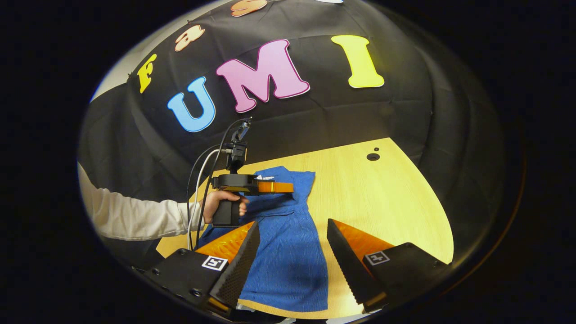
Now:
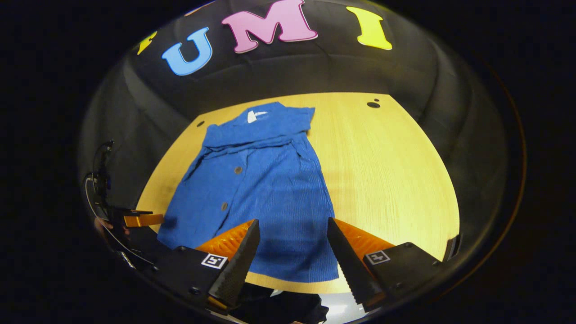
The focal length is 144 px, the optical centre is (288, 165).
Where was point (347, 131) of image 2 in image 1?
[345, 194]
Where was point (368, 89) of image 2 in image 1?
[367, 136]
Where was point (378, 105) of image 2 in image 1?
[377, 156]
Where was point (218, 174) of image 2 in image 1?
hidden
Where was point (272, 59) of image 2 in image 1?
[271, 119]
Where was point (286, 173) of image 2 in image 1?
[289, 241]
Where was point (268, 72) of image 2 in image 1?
[270, 134]
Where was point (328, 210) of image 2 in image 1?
[321, 272]
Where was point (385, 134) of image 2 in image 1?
[382, 191]
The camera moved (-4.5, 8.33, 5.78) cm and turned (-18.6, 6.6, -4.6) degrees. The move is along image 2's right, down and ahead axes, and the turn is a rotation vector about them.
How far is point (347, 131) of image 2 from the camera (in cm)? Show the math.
Same point in image 1: (345, 194)
Lens distortion: too large to triangulate
Depth by eye ≈ 36.8 cm
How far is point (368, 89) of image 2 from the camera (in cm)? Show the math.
Same point in image 1: (367, 136)
Lens distortion: too large to triangulate
Depth by eye ≈ 50.2 cm
